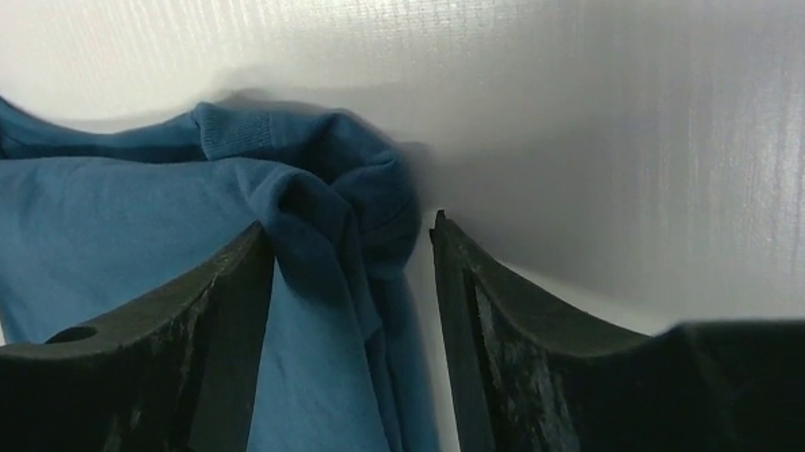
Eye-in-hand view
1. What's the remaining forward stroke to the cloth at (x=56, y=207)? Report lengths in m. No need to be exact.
Around 0.05 m to go.
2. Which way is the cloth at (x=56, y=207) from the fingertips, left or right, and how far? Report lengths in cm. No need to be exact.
For the cloth at (x=56, y=207): 13 cm to the left.
